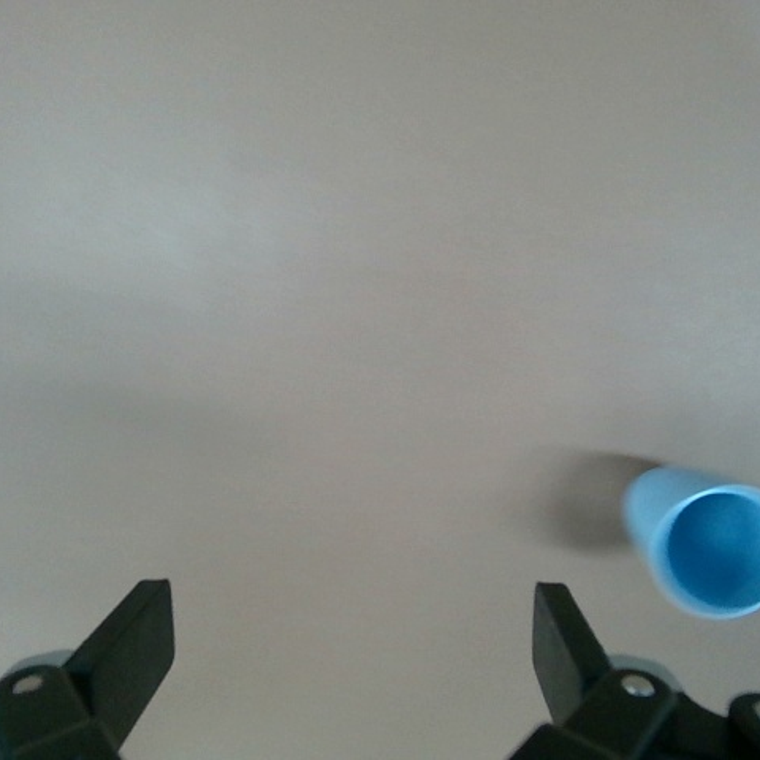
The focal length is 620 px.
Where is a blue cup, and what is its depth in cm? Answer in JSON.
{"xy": [719, 542], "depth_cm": 40.0}
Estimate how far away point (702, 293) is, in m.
0.426
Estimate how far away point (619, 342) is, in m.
0.434
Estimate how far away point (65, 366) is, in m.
0.473
